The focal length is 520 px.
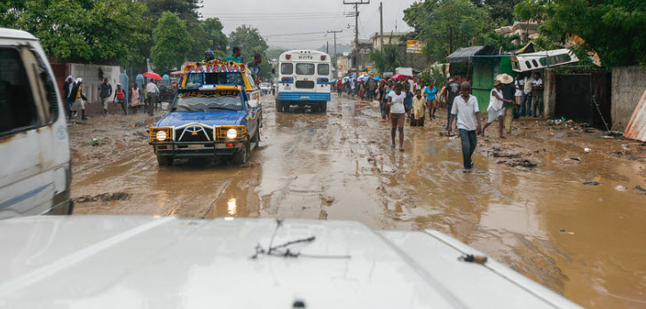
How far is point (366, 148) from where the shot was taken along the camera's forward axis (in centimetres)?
1275

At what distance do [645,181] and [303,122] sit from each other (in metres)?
13.3

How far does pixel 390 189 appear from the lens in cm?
816

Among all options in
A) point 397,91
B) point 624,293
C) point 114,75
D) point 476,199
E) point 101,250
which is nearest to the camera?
point 101,250

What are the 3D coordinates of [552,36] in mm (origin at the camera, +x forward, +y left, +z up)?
(17438, -7699, 3946)

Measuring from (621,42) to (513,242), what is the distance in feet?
35.4

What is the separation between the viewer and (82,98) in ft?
62.5

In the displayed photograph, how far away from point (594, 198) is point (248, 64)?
36.2ft

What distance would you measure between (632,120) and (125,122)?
16955 mm

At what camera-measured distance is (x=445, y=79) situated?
27.1 meters

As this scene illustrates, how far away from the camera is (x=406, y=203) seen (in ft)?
23.9

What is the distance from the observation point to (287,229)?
231 centimetres

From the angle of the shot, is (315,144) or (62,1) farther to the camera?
(62,1)

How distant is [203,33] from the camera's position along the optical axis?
54.7m

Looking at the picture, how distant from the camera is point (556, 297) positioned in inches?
69.3

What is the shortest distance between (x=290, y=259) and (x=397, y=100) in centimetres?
1058

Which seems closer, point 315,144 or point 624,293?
point 624,293

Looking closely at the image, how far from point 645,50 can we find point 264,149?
32.8ft

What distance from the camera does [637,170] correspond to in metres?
9.52

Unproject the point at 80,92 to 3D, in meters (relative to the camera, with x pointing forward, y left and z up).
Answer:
(18.89, 8.82, 2.24)

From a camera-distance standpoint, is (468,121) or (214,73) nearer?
(468,121)

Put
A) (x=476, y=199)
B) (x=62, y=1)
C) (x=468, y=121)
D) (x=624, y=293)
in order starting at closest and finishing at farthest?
(x=624, y=293) < (x=476, y=199) < (x=468, y=121) < (x=62, y=1)

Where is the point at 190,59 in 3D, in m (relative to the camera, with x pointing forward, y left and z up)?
(52.62, 13.44, 9.66)
